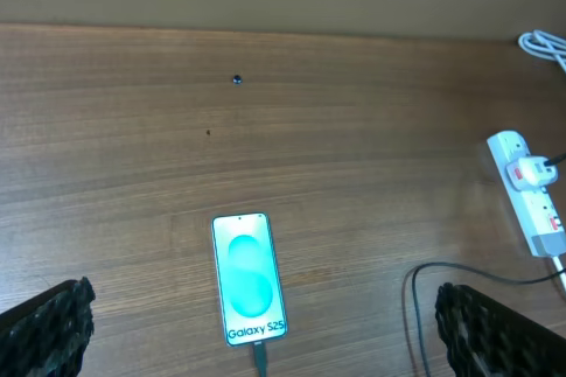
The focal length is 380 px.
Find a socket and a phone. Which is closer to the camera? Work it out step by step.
Socket: pixel (542, 225), depth ≈ 56.9 cm
Phone: pixel (251, 300), depth ≈ 43.1 cm
Compare the depths: 43.1 < 56.9
Closer: phone
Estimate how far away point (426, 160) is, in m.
0.587
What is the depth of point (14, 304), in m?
0.374
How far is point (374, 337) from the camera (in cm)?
45.8
